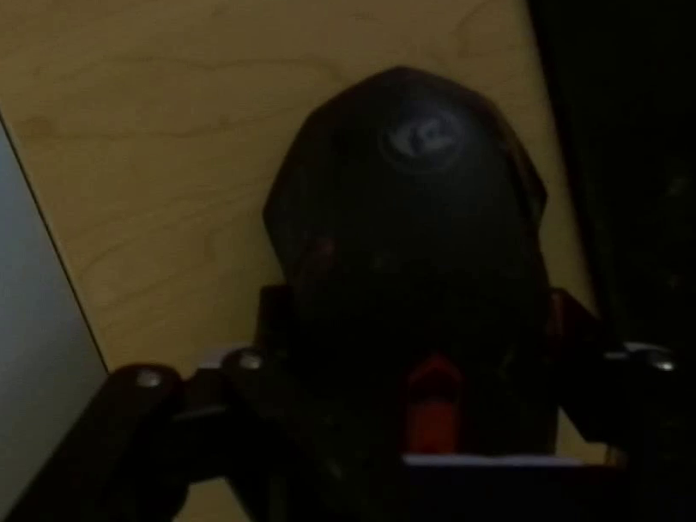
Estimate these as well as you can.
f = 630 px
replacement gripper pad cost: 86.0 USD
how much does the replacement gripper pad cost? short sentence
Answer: The replacement gripper pad costs 86.0 USD.
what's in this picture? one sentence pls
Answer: A dim view of a dark computer mouse on a wood-grain surface, with black gripper parts along the bottom edge.
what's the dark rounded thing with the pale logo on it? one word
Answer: Mouse
camera to the mouse near (405, 191) distance pls
Use inches.
Answer: 5.5 in
